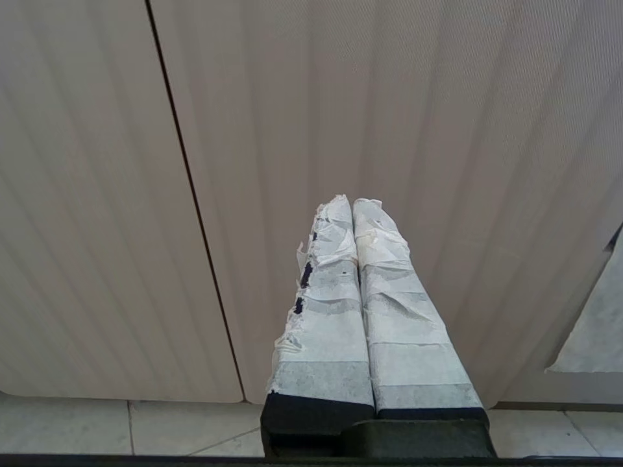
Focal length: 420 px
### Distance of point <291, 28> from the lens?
Approx. 29.8 cm.

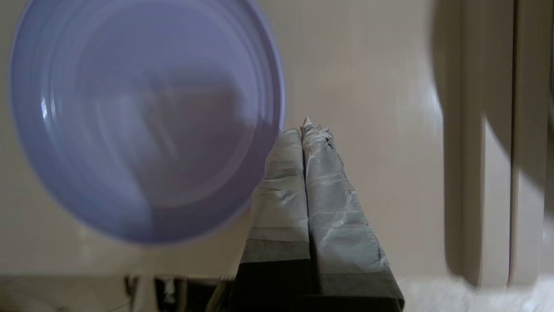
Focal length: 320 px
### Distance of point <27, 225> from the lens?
Approx. 26.9 cm.

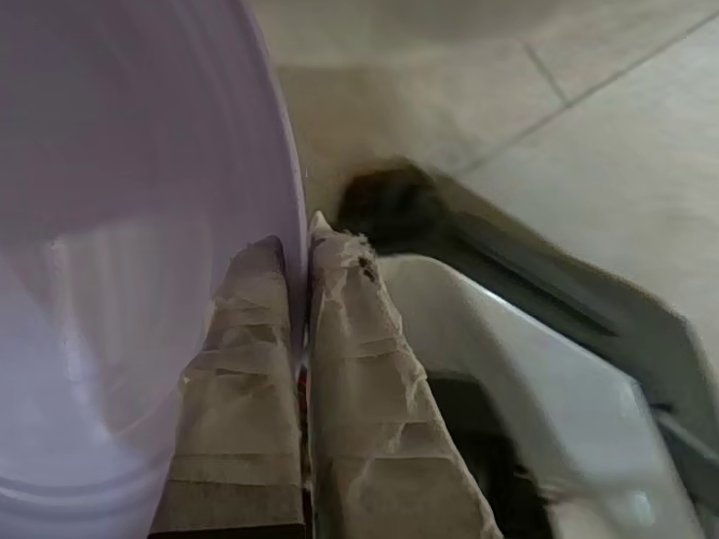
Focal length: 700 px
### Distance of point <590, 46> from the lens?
Approx. 61.0 cm.

